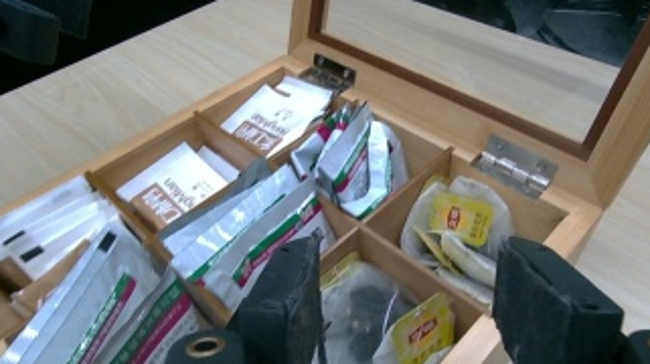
| the hinge at pixel (511, 164) camera distance | 22.3 cm |
| the hinge at pixel (511, 164) length | 3.7 cm |
| width across the hinge at pixel (511, 164) | 2.0 cm |
